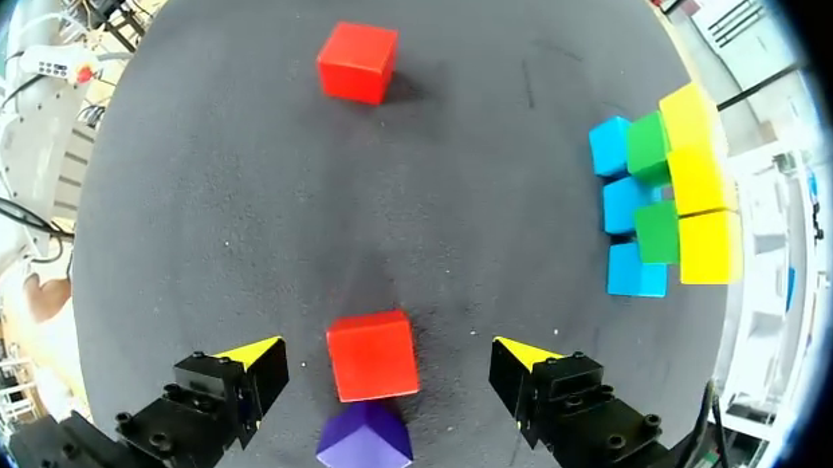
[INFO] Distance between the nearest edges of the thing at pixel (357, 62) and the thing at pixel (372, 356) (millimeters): 96 millimeters
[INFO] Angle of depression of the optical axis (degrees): 80 degrees
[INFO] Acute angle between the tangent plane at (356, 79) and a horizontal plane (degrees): 88 degrees
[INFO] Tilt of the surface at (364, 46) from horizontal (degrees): 1 degree
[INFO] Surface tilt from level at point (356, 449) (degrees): 1 degree
